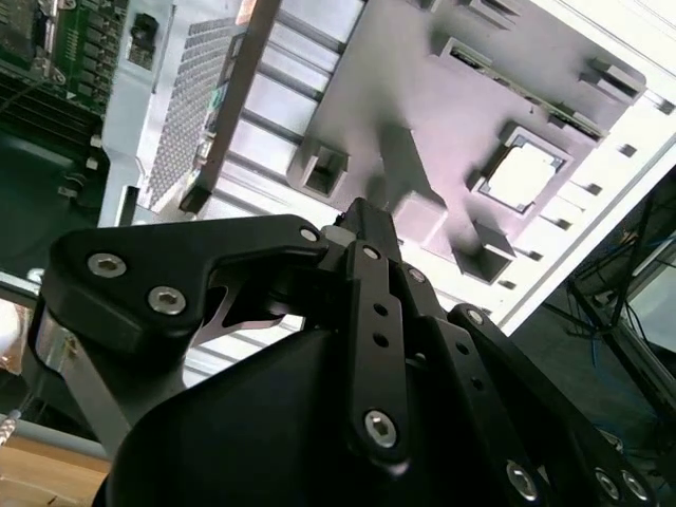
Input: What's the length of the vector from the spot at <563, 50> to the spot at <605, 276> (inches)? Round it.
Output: 49
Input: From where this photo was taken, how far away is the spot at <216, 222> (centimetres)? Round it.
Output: 10
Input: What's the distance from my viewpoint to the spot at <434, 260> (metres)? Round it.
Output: 0.41
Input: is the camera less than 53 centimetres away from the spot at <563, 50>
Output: Yes
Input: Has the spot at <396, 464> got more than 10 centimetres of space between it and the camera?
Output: No
